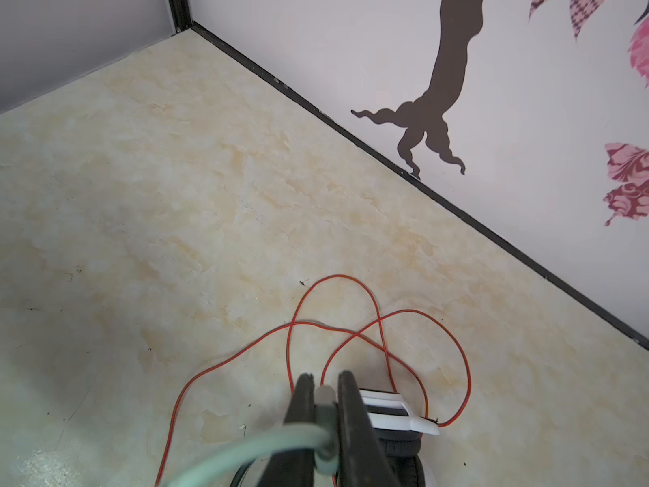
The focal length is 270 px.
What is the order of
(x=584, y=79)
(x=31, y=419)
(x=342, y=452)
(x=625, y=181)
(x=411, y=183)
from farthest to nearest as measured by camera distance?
(x=411, y=183), (x=625, y=181), (x=584, y=79), (x=31, y=419), (x=342, y=452)

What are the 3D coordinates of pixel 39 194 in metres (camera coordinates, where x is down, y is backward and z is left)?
(-0.066, -0.390, 0.409)

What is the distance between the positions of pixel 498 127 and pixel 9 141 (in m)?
0.771

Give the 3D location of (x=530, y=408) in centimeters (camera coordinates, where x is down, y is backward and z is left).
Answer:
(22.6, -41.1, -30.3)

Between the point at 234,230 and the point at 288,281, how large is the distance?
0.114 m

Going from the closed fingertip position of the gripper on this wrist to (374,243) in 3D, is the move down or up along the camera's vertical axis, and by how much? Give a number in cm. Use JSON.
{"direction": "up", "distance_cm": 4.7}

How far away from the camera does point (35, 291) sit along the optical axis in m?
0.344

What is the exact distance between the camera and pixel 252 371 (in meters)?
0.358

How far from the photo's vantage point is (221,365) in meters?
0.347

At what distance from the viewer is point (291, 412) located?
7.7cm

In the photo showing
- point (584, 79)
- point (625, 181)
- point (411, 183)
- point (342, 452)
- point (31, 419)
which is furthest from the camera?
point (411, 183)

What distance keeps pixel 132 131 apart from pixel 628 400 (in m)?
0.919

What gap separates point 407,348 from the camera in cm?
41.0

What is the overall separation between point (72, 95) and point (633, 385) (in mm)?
1057

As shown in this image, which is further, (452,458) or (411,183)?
(411,183)

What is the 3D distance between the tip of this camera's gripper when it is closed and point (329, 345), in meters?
0.305

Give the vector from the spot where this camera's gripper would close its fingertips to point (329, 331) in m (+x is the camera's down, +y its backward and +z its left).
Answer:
(0.071, -0.300, -0.007)

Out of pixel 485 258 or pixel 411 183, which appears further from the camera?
pixel 411 183

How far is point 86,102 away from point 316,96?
42.1 cm

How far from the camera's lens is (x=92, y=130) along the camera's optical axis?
1.469 feet

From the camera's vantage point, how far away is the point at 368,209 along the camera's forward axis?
19.59 inches

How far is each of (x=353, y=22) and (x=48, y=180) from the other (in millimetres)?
532

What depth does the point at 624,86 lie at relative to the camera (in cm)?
33.3

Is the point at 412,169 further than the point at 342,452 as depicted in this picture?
Yes

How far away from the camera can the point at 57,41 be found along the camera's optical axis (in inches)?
18.90

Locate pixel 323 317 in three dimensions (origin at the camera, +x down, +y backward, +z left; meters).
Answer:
(0.099, -0.403, 0.002)

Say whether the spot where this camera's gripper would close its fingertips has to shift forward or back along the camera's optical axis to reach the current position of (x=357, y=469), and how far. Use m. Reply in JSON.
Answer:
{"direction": "back", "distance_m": 0.037}
